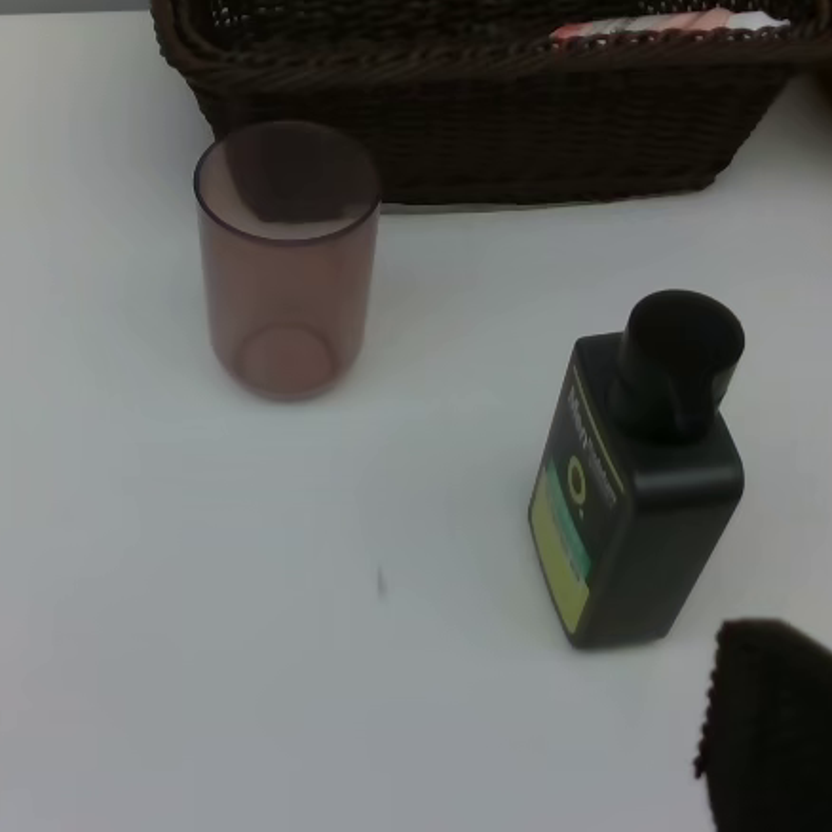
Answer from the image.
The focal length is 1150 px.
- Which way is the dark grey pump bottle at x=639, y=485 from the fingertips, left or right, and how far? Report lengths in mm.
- 91 mm right
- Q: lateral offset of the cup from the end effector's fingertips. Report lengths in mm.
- 10 mm left
